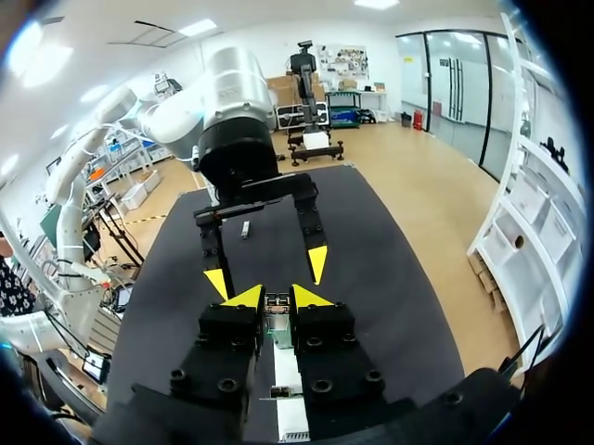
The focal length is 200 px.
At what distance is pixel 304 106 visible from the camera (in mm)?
2053

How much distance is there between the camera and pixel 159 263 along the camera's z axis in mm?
436

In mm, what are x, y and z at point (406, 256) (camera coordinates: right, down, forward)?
(259, 86, 349)

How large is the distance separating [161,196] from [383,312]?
300.1 cm

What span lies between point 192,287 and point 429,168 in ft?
8.980

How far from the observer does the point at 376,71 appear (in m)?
3.097

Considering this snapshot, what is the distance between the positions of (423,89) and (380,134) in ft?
6.090

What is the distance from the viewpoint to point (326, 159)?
243.0cm

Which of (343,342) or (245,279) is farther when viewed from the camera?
(245,279)

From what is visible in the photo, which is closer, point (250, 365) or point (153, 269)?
point (250, 365)

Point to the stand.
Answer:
(286, 413)

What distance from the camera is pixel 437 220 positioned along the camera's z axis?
1334 mm

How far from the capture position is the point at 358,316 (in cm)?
28.1

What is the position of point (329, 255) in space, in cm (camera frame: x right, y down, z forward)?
(9.3, 8.2, 39.3)

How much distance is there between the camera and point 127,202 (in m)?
2.326

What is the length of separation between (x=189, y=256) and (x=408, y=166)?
8.320ft

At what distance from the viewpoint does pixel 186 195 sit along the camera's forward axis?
0.696m

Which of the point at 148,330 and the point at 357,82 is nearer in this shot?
the point at 148,330
